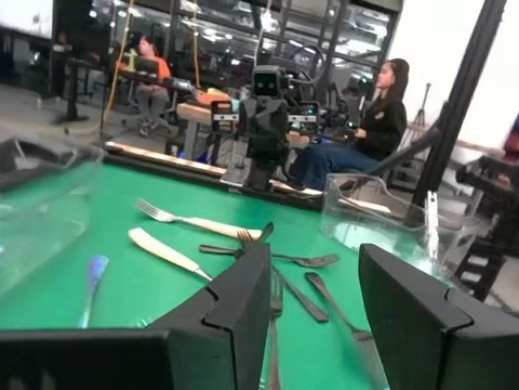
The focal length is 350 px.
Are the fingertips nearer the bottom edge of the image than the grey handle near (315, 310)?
no
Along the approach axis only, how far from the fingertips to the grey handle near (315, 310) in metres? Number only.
0.251
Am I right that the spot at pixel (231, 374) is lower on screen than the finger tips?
yes
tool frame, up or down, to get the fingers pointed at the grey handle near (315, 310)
down
